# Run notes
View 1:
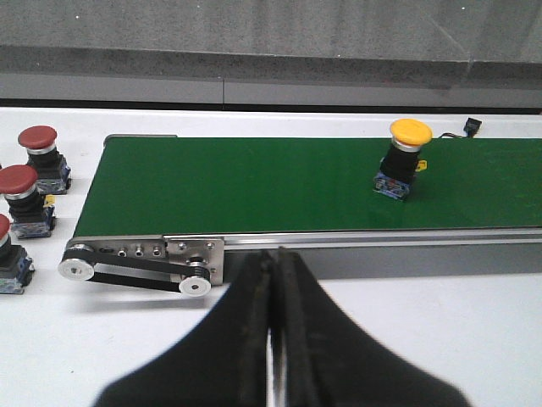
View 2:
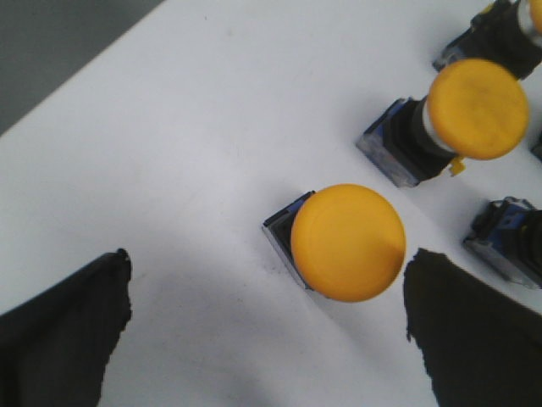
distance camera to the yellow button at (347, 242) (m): 0.135
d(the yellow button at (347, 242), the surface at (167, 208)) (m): 0.100
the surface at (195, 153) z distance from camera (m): 0.207
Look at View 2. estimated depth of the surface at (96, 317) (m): 0.088
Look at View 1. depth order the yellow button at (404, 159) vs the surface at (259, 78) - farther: surface at (259, 78)
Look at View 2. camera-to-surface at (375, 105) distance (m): 0.225
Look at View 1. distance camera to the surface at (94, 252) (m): 0.345
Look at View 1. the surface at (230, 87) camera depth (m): 0.632
